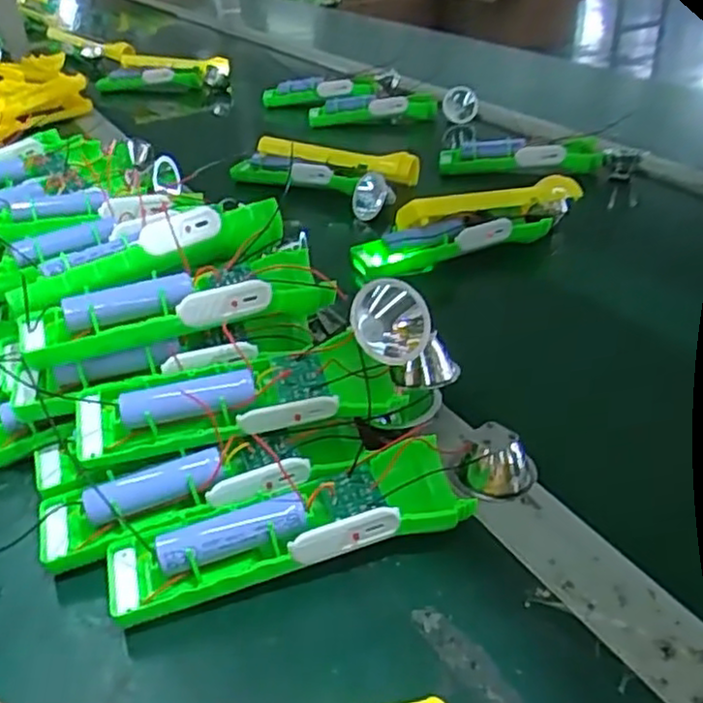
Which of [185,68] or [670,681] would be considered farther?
[185,68]

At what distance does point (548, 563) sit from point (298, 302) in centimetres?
18.8

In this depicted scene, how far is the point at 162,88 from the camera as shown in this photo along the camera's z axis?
1.216m

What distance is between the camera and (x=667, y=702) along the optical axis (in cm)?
27.4

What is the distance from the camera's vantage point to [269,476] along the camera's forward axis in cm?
34.8

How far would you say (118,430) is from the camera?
36.4cm

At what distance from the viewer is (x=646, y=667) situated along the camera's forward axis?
0.937ft

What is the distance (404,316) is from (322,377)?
0.053 metres

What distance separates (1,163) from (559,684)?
0.560 meters

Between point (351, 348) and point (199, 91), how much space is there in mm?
973

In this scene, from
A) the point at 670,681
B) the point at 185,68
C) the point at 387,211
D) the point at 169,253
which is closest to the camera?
the point at 670,681

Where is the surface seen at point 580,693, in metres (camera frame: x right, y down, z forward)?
(0.088, 0.132, 0.278)

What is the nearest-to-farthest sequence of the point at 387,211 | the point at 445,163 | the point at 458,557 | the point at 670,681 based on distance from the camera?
the point at 670,681, the point at 458,557, the point at 387,211, the point at 445,163

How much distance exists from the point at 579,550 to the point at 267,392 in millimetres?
169

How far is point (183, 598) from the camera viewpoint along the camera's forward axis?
0.310 metres

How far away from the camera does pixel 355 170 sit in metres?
0.745

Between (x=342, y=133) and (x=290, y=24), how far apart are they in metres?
1.830

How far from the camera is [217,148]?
1267 mm

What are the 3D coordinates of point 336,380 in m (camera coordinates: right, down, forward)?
(-0.008, 0.015, 0.379)

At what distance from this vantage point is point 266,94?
108.9cm

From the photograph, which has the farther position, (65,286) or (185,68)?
(185,68)

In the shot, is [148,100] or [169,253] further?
[148,100]

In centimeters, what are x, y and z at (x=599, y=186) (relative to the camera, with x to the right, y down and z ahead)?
(26.3, -17.5, 76.6)
